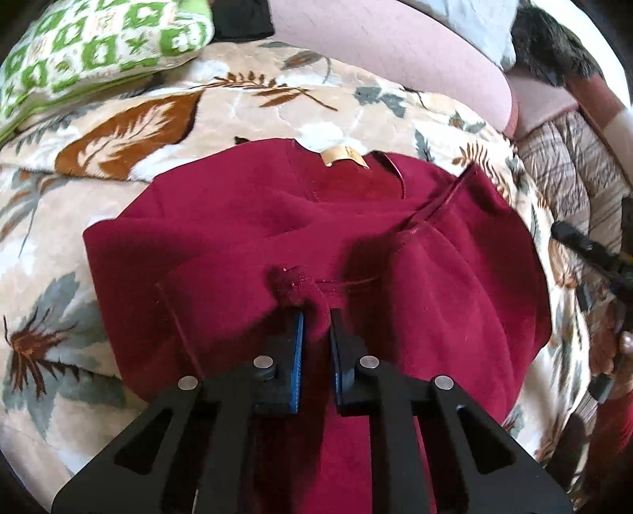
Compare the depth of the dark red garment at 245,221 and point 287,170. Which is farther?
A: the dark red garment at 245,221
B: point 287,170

B

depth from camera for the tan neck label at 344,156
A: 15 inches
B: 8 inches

B

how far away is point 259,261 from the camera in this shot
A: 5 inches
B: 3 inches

A

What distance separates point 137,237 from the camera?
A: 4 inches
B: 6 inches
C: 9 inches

A

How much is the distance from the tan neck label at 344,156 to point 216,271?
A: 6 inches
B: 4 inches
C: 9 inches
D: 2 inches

A

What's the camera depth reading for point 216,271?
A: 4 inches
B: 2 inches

A

